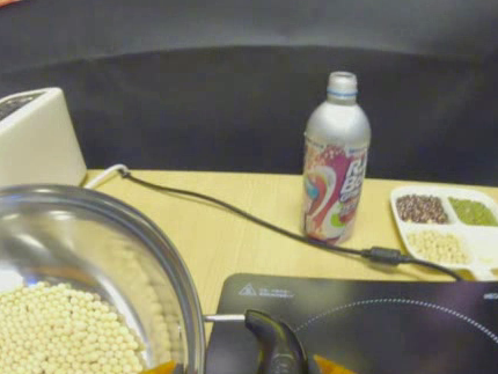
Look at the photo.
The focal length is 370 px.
Q1. Which way across the photo must the divided dish located at (x=458, y=214) be dragged so that it reaches the bottle located at (x=335, y=160)? Answer right or left.
A1. left

Q2. To bring the black induction cooktop located at (x=419, y=351) to the bottle located at (x=335, y=160), should the robot move it toward the left or the right side of the image?
A2. left

Q3. is the divided dish located at (x=458, y=214) farther from the camera than the black induction cooktop located at (x=419, y=351) or closer? one word please
A3. farther

Q4. If the bottle located at (x=335, y=160) were pushed to the black induction cooktop located at (x=419, y=351), would it move closer to the viewer or farther from the viewer?
A4. closer

Q5. width of the bottle located at (x=335, y=160) less than 0.1 metres?
A5. yes

Q6. can you tell me if the black induction cooktop located at (x=419, y=351) is down or up from the divided dish located at (x=458, y=214) in the picture?
A6. down

Q7. Toward the bottle located at (x=335, y=160), does the black induction cooktop located at (x=419, y=351) need to move up or down in the image?
A7. up

